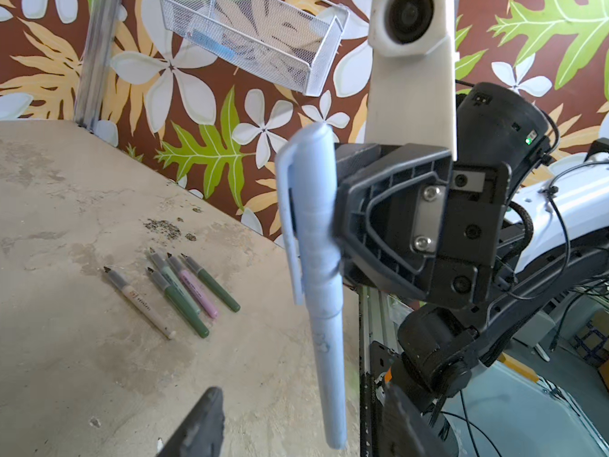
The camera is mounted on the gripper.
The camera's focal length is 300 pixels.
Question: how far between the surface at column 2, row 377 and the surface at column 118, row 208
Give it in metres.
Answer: ~0.283 m.

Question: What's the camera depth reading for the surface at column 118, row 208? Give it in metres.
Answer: ~0.477 m.

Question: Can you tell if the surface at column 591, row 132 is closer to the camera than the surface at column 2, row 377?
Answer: Nope.

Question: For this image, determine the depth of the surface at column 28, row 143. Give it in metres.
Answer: ~0.504 m.

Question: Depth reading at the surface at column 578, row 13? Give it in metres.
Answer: ~0.492 m.

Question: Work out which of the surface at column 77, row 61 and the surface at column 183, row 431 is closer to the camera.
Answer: The surface at column 183, row 431.

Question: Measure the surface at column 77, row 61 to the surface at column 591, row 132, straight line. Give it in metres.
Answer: ~0.992 m.

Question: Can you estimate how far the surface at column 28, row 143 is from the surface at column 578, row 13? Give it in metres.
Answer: ~0.917 m.

